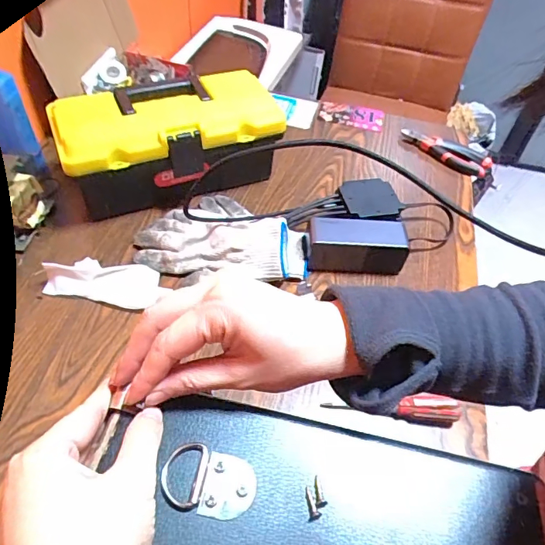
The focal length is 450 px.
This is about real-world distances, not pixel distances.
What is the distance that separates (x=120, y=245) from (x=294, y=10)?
4.589ft

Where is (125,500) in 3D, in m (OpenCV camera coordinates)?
(-0.061, 0.094, 0.188)

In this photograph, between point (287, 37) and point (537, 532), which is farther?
point (287, 37)

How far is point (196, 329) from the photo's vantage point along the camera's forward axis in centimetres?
22.0

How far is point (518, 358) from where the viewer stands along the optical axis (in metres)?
0.255

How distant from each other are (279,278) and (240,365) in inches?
13.22

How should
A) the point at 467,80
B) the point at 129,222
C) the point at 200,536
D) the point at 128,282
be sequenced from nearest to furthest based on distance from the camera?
the point at 200,536
the point at 128,282
the point at 129,222
the point at 467,80

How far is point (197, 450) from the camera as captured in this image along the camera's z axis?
9.20 inches

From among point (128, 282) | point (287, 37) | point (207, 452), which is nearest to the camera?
point (207, 452)

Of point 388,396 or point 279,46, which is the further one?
point 279,46

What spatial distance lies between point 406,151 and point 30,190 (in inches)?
23.34

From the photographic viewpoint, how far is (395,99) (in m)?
1.367

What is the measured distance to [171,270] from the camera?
22.23 inches

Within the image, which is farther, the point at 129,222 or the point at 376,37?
the point at 376,37

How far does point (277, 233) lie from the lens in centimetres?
56.9

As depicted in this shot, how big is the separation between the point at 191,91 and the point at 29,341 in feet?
1.253

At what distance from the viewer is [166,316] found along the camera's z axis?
23.6 centimetres

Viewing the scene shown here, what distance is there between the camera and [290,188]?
697 mm

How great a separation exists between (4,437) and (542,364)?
0.453m

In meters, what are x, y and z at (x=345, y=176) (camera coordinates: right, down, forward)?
(0.118, -0.156, 0.733)

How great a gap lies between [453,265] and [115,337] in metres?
0.450

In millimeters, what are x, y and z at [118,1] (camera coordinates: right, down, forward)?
(-268, -473, 791)

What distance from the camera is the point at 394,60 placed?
1.282 meters
